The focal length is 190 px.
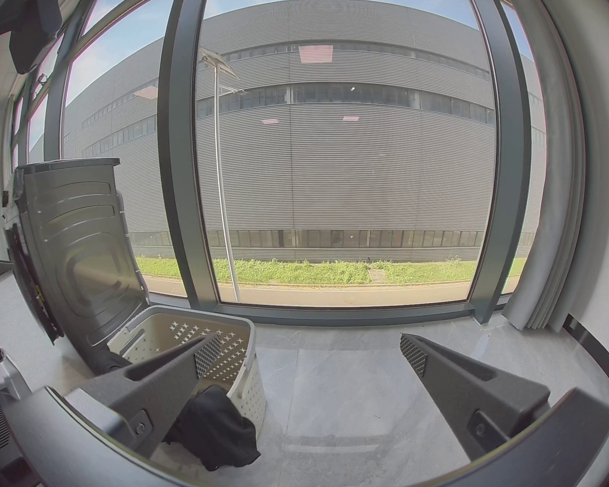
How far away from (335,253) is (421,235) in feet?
1.349

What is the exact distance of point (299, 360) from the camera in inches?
28.40

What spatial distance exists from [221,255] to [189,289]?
0.226 m

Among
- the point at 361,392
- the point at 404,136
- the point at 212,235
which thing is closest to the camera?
the point at 361,392

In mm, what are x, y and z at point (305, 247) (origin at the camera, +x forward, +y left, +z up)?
(860, -6, -20)

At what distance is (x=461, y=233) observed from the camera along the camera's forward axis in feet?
2.565

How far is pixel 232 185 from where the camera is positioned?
0.783 metres

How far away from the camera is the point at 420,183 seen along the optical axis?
2.374 feet

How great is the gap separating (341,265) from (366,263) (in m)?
0.118

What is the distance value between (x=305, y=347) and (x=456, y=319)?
0.823 metres

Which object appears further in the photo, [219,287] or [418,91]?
[219,287]

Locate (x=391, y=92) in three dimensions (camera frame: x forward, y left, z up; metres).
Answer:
(0.600, -0.348, 0.603)

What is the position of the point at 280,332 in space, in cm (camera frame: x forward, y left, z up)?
(87.8, 11.7, -43.0)

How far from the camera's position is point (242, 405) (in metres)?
0.313

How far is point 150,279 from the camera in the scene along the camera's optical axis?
1017 millimetres

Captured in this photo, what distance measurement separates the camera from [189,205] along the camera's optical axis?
0.753 meters

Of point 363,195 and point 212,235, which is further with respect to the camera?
point 212,235

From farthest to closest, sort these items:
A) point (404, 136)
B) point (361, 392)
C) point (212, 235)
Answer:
point (212, 235) → point (404, 136) → point (361, 392)

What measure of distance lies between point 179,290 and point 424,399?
1.302 metres

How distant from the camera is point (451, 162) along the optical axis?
0.676m

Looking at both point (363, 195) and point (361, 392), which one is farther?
point (363, 195)

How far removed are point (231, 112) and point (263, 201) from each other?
1.329 ft

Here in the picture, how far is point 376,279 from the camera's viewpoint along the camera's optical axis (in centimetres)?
89.2
